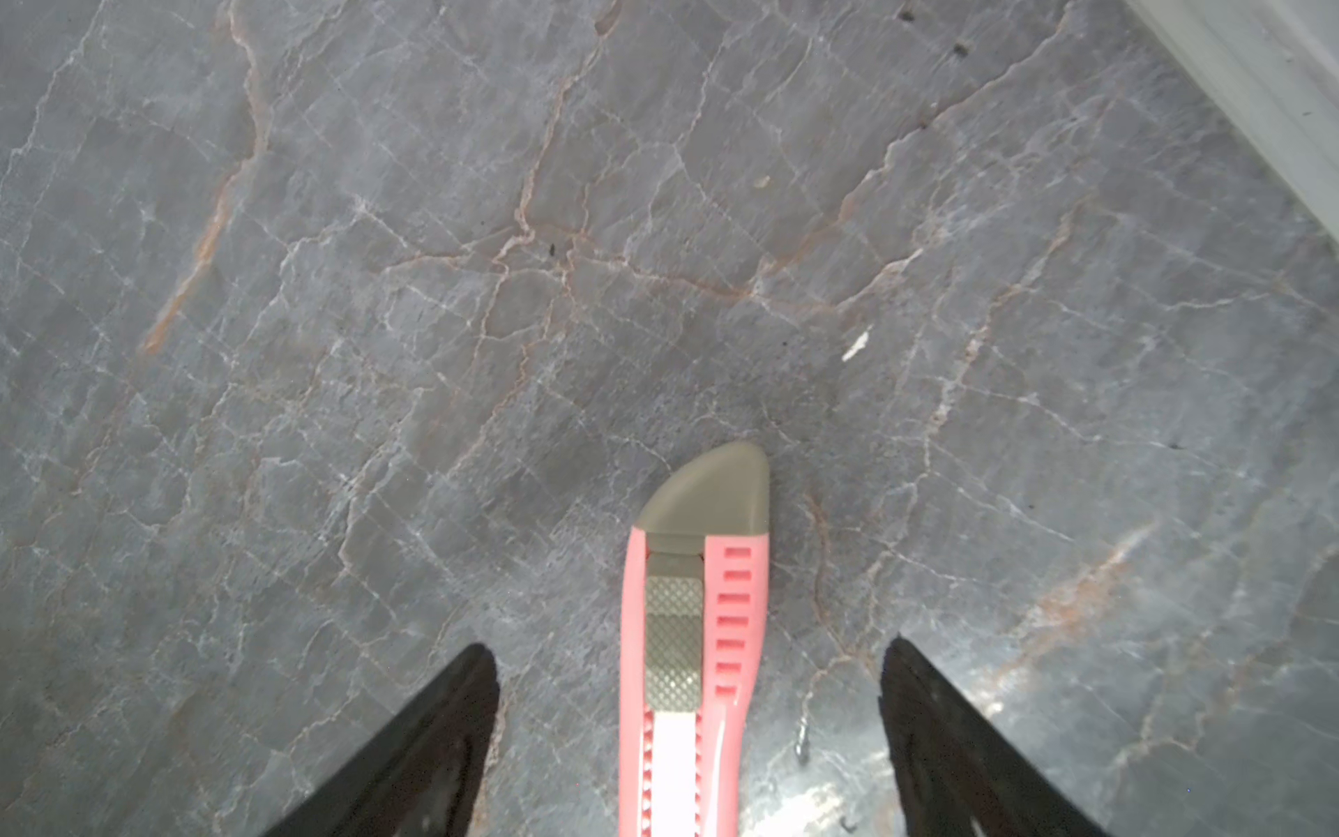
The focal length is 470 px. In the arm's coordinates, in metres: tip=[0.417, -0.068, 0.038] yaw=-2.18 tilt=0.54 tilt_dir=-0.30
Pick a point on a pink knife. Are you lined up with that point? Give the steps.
Pink knife: pixel (696, 593)
Going straight down, the gripper lands at: (691, 647)
Offset right in the picture ~ 0.001 m
Offset up in the picture ~ 0.012 m
Picture right, in the arm's axes = (cos(yaw), sin(yaw)) = (cos(-2.18), sin(-2.18)) = (-0.572, -0.820)
Picture up, in the arm's axes = (-sin(yaw), cos(yaw)) = (0.820, -0.572)
Move = offset right * picture right + offset up * picture up = 0.001 * (-0.572, -0.820) + 0.012 * (0.820, -0.572) = (0.009, -0.008) m
New position = tip + move = (0.417, -0.068) + (0.009, -0.008) = (0.426, -0.076) m
Distance to move = sqrt(0.009**2 + (-0.008)**2) = 0.012 m
Lined up (within 0.02 m)? 0.012 < 0.02, so yes
